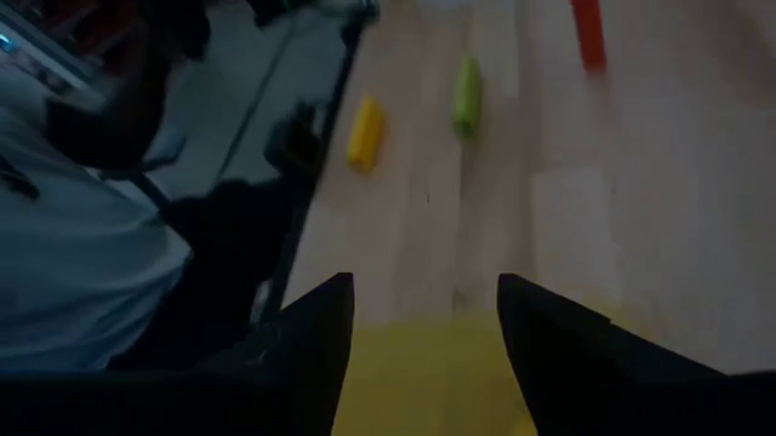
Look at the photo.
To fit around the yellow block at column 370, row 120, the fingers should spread 2.7 cm.
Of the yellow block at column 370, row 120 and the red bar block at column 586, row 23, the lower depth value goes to the red bar block.
